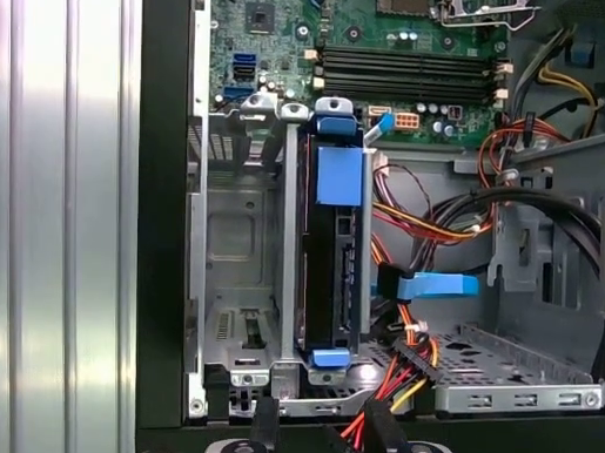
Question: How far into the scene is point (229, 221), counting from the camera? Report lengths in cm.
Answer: 36.2 cm

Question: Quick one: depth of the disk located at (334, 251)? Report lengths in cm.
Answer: 21.8 cm

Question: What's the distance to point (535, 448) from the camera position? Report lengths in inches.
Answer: 8.3 in

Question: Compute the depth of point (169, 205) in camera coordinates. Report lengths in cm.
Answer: 18.8 cm

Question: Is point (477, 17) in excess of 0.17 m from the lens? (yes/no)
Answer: yes

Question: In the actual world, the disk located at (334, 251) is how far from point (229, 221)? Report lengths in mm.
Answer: 162 mm

